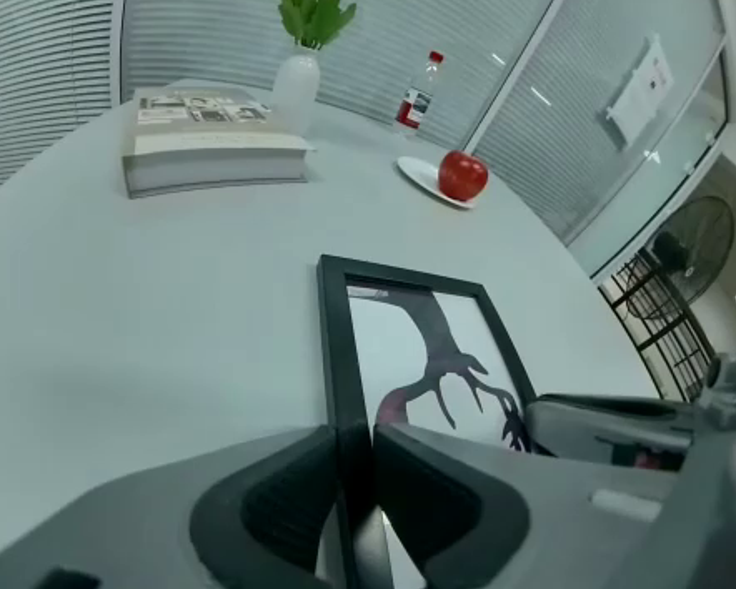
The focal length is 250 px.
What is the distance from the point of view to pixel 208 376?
10.1 cm

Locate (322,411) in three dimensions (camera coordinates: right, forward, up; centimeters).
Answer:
(-2.2, 11.6, -5.8)

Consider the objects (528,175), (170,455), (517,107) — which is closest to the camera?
(170,455)

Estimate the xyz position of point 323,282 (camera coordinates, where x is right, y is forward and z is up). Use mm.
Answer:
(-27, 152, 8)

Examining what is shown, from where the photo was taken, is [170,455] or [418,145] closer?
[170,455]

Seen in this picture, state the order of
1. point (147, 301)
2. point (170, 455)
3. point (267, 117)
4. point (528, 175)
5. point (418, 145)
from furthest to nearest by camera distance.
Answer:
point (528, 175)
point (418, 145)
point (267, 117)
point (147, 301)
point (170, 455)

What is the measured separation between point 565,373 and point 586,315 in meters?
0.211

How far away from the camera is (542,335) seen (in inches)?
9.52

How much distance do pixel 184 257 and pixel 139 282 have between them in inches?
1.28

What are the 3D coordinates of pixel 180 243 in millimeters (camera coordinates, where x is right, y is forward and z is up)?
(-125, 142, 35)

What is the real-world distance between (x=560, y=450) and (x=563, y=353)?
165 mm

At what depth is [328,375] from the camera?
125 millimetres

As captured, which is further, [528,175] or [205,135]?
[528,175]

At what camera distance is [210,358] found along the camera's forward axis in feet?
0.352

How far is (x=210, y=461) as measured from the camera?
0.062 metres

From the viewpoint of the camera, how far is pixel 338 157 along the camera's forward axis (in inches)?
13.35

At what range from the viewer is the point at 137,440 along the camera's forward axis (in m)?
0.070

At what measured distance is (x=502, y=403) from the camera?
0.152m

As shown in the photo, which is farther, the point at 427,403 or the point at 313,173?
the point at 313,173

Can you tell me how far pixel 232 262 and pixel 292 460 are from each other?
12.7 cm

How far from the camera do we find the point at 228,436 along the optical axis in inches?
3.51

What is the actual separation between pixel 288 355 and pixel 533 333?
242 millimetres

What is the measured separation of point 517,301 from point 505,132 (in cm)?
84.4
